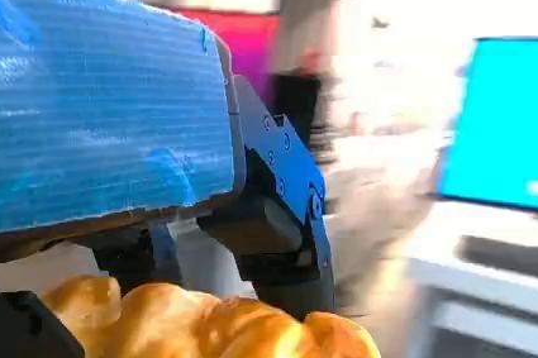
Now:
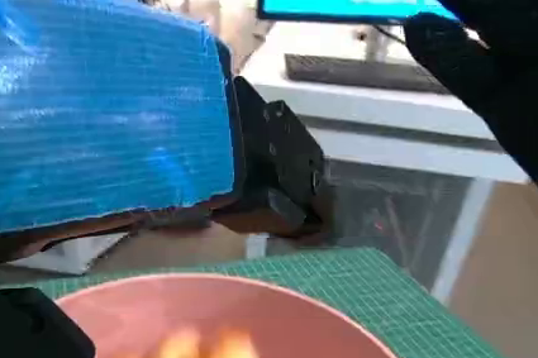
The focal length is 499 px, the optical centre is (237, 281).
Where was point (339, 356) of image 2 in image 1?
out of view
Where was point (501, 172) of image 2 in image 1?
out of view
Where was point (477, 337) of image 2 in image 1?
out of view
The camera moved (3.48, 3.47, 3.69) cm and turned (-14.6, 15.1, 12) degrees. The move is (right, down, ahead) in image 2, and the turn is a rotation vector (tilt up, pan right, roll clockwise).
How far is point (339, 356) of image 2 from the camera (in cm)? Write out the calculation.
Same point in image 1: out of view, so can't triangulate
Depth: about 26.6 cm
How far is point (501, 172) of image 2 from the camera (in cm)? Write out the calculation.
Same point in image 1: out of view, so can't triangulate
Depth: about 100.3 cm
